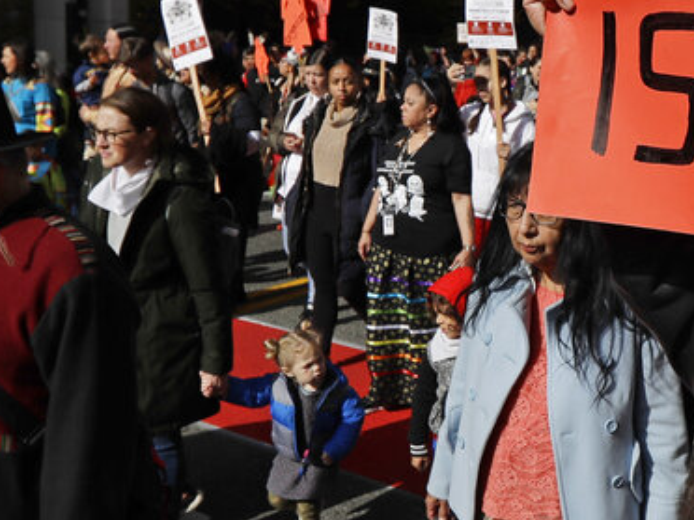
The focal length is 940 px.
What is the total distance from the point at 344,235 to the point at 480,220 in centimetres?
97

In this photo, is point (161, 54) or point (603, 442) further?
point (161, 54)

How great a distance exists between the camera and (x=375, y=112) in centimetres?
625

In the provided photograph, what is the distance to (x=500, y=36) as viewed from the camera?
6705mm

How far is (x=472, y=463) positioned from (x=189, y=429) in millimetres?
3311

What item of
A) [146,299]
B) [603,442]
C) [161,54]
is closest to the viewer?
[603,442]

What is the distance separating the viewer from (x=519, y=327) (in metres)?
2.53

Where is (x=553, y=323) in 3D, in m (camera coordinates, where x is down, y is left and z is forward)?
(0.17, -0.56, 2.48)

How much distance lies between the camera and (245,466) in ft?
16.9

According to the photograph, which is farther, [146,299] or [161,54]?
[161,54]

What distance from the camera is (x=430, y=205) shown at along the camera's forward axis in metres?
5.38

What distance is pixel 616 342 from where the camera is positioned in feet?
7.87

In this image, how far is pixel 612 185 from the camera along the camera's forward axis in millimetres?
1730

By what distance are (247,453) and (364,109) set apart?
2461mm

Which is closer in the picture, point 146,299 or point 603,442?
point 603,442

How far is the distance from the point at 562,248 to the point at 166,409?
211cm

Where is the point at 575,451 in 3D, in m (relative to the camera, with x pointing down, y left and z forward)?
(0.49, -0.60, 2.40)

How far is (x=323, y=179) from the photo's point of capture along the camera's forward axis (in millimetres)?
6362

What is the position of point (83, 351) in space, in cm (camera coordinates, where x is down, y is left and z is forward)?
(20, 59, 231)

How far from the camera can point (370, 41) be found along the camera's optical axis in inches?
373

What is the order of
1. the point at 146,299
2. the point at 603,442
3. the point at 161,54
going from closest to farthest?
the point at 603,442 < the point at 146,299 < the point at 161,54

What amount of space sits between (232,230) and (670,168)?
389 cm

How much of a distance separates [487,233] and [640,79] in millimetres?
1223
